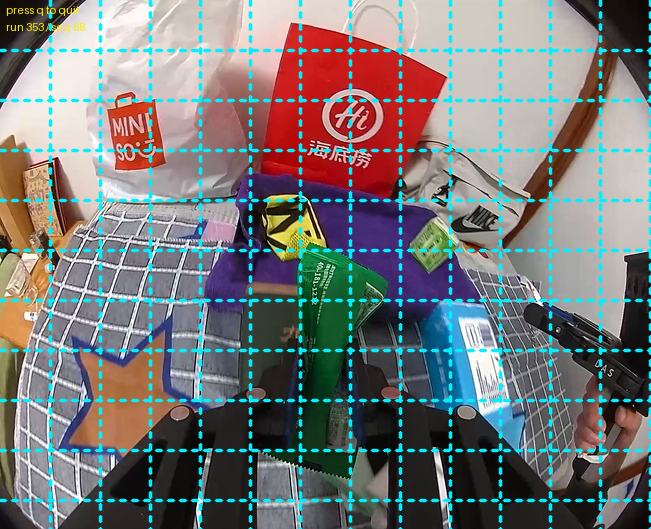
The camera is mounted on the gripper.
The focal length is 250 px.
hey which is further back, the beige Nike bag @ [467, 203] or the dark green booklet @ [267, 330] beige Nike bag
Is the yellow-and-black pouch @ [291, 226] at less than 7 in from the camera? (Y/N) N
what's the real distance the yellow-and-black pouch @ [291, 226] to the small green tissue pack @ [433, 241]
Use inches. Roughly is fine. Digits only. 8
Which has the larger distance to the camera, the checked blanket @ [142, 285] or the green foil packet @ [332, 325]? checked blanket
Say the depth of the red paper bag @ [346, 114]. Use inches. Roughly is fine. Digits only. 11
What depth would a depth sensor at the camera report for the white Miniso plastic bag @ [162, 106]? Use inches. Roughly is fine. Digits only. 7
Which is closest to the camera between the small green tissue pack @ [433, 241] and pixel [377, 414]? pixel [377, 414]
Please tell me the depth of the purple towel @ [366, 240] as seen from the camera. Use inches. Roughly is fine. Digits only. 15
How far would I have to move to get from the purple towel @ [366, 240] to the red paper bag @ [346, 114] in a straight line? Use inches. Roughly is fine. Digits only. 8
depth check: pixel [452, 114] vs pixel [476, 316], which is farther pixel [452, 114]
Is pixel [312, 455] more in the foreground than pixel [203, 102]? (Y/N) Y
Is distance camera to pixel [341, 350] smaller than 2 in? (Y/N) N
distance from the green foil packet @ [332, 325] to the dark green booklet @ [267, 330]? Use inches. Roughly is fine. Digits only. 3
